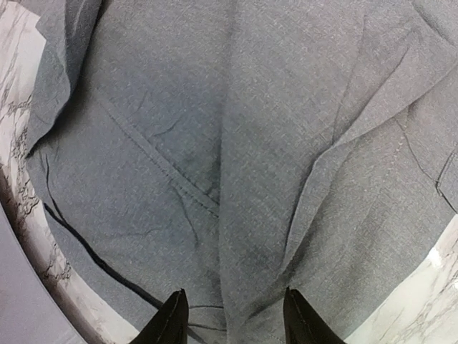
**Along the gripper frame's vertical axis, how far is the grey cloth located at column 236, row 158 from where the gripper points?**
1.9 in up.

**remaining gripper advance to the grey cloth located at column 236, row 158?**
1.8 in.

